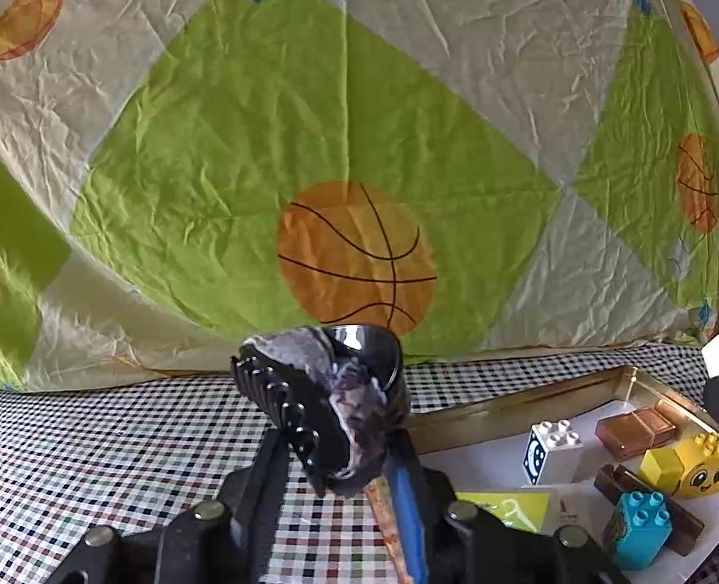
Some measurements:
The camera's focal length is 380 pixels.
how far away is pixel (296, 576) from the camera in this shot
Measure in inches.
6.6 in
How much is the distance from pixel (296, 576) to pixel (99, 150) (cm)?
40.9 cm
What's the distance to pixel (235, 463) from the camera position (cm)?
27.0 cm
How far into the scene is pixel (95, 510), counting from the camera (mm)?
197 mm
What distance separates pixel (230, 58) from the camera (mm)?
298 mm
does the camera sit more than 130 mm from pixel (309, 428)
No
